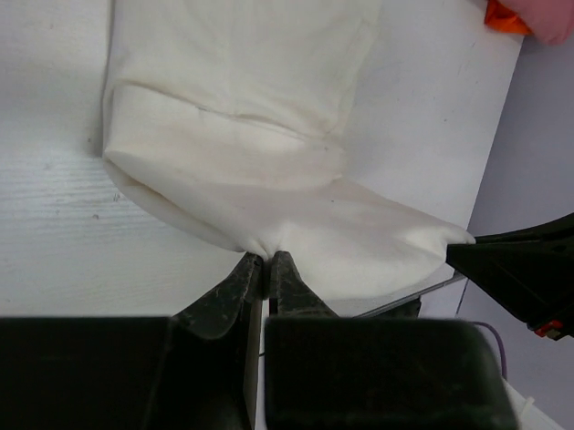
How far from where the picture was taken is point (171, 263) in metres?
0.312

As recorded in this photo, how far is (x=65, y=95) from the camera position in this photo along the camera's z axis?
0.738 feet

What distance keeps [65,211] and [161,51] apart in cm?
13.0

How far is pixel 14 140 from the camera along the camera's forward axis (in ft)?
0.708

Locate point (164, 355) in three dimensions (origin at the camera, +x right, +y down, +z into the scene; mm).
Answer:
(-14, 16, 40)

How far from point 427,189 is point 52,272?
495 mm

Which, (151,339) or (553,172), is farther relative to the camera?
(553,172)

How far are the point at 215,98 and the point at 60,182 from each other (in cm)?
12.6

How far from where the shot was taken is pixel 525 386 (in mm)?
714

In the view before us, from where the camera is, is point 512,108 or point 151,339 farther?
point 512,108

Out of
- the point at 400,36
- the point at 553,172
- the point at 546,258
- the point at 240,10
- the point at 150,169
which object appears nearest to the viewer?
the point at 150,169

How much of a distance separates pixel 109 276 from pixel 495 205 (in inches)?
27.92

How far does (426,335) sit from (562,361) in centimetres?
84.1

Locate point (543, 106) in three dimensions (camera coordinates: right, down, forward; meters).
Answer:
(0.455, -0.193, 0.636)

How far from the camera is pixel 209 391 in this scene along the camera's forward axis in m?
0.058

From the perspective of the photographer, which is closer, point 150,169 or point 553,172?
point 150,169

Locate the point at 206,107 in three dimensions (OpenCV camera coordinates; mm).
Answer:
(-62, -82, 274)

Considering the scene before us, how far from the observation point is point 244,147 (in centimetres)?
30.0

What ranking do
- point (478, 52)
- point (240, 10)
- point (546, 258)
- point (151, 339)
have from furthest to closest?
point (478, 52) > point (240, 10) > point (546, 258) > point (151, 339)

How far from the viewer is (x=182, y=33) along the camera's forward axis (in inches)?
9.99

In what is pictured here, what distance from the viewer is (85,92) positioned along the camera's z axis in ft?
0.759

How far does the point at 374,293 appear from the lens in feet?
0.728

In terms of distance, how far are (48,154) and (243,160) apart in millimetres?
136
